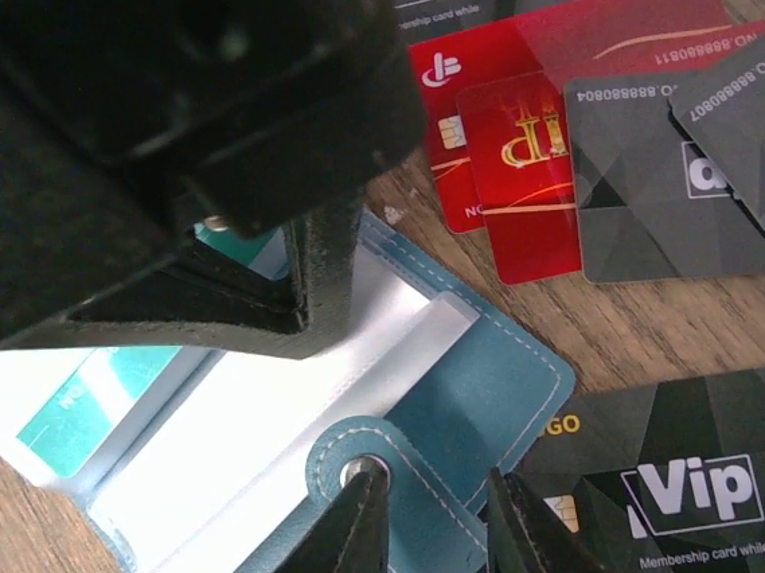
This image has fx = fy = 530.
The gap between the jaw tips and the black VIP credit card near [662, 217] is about 0.088 m.
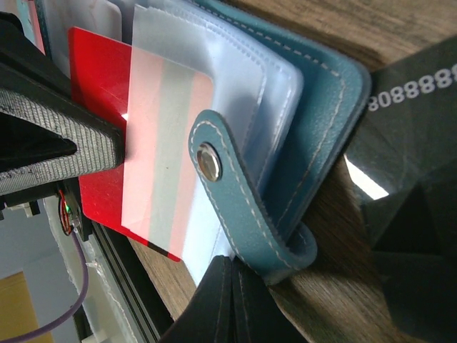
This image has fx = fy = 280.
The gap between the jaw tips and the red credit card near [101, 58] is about 0.083 m.
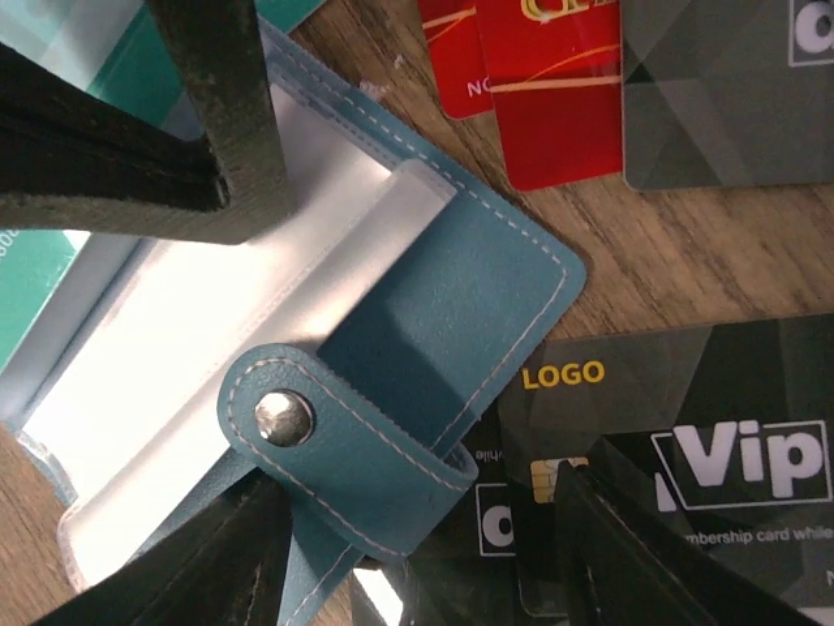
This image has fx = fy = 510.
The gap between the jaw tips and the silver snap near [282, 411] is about 0.033 m.
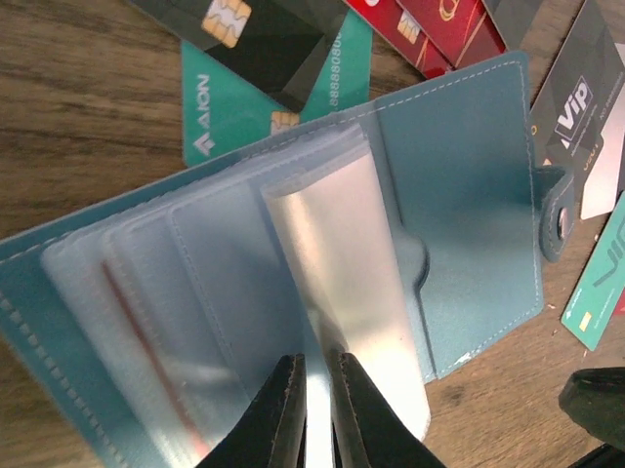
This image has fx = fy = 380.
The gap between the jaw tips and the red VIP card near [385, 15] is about 0.102 m.
